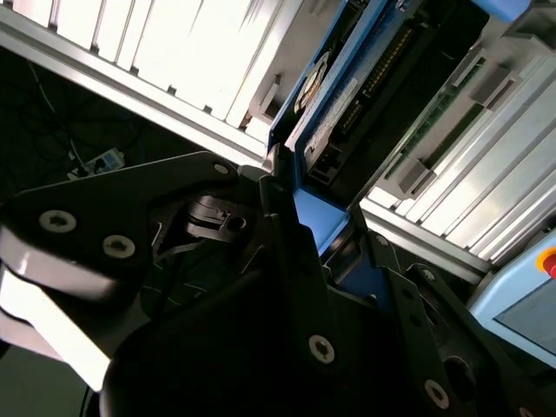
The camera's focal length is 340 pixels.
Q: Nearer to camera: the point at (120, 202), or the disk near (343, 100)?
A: the point at (120, 202)
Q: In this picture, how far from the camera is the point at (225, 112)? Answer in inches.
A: approx. 14.0 inches
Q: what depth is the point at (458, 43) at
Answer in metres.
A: approx. 0.104 metres
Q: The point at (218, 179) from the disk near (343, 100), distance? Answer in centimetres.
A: approx. 5.8 centimetres
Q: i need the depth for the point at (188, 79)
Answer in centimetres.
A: approx. 33.9 centimetres
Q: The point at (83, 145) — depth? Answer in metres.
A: approx. 1.258 metres
